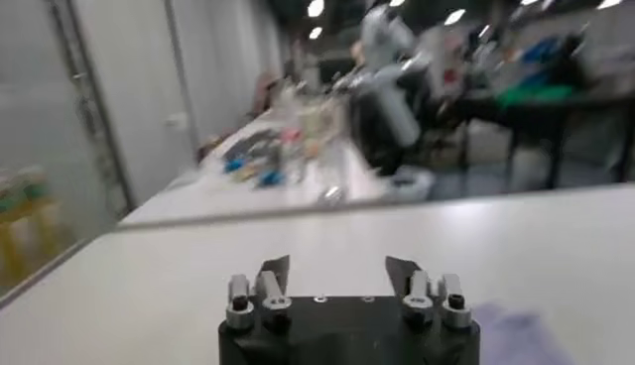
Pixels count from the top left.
At what distance from the camera does point (23, 220) appear?
Options: 67.5 cm | 103.4 cm
67.5 cm
distance from camera to point (146, 255)?
Options: 59.7 cm | 28.7 cm | 6.6 cm | 13.8 cm
59.7 cm
depth from camera for point (72, 296)
Options: 49.3 cm | 28.5 cm
49.3 cm
